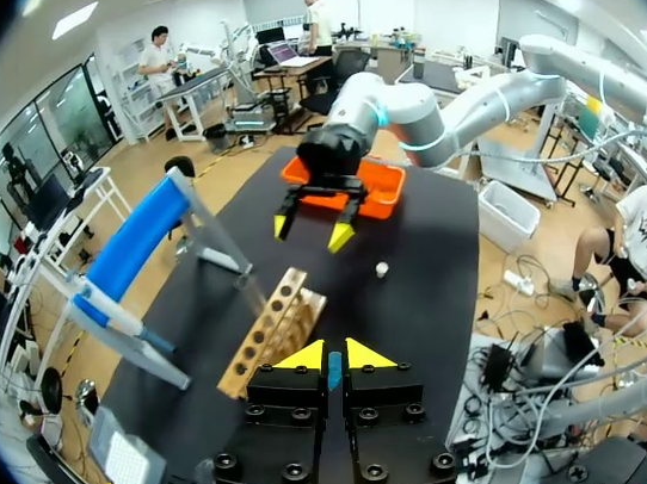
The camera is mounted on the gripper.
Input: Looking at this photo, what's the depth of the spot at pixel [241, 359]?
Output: I'd say 1.1 feet.
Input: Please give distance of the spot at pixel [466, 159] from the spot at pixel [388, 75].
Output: Roughly 7.7 feet.
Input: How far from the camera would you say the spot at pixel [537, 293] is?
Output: 3.8 feet.
